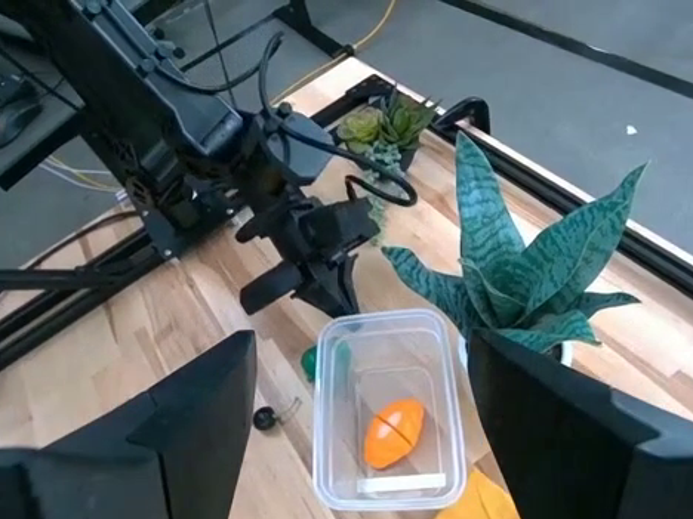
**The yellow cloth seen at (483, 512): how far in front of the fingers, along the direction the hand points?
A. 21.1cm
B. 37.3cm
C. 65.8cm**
A

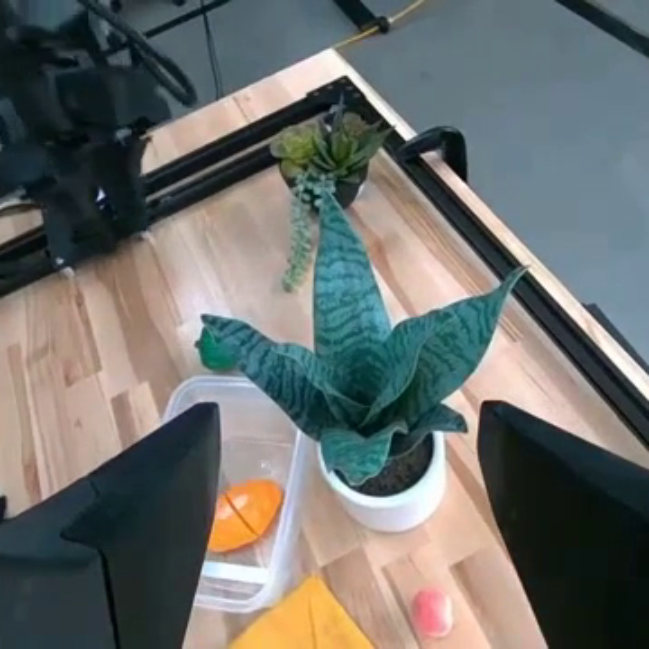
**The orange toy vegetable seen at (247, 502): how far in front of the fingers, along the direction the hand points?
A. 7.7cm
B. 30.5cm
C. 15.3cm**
B

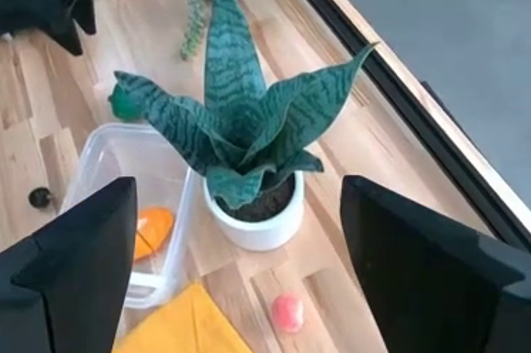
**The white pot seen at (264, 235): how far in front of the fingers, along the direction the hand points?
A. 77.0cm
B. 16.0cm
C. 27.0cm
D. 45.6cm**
C

